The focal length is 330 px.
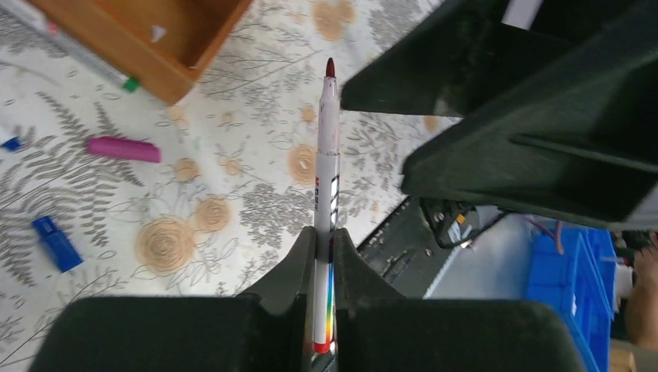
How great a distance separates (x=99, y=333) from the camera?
1.22 inches

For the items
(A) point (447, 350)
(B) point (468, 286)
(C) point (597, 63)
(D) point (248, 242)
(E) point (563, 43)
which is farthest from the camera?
(B) point (468, 286)

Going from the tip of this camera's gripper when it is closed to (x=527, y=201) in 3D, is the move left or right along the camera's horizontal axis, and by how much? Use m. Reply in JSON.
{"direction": "right", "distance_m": 0.069}

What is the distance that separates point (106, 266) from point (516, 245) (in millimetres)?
722

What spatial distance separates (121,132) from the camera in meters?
0.226

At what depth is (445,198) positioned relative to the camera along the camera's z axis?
10.8cm

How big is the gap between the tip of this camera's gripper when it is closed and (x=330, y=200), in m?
0.020

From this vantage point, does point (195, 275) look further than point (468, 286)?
No

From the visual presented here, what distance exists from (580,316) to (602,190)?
853mm

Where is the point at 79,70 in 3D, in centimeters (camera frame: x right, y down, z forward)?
(-16.2, -7.6, 21.3)

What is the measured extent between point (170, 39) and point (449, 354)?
28.8cm

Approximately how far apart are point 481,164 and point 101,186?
226mm

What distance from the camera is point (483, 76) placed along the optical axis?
170 mm

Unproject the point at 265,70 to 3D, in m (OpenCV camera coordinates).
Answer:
(-0.061, -0.110, 0.312)

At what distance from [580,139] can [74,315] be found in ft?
0.420

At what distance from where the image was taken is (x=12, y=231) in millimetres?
186

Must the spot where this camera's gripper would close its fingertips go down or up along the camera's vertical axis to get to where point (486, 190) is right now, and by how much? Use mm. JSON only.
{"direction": "up", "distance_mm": 19}

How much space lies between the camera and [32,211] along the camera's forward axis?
192 mm

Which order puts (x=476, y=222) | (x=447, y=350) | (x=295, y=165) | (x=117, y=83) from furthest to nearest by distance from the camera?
(x=476, y=222)
(x=295, y=165)
(x=117, y=83)
(x=447, y=350)

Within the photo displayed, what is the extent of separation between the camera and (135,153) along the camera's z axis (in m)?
0.222

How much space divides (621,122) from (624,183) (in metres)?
0.021

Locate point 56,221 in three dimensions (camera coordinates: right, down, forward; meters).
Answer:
(-0.165, 0.020, 0.198)

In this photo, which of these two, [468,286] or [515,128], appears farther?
[468,286]

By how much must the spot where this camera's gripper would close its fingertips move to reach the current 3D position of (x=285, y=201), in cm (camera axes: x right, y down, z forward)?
(-4.0, -0.7, 16.3)

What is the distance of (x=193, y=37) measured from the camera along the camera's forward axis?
0.264 meters

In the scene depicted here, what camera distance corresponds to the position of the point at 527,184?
11.2cm
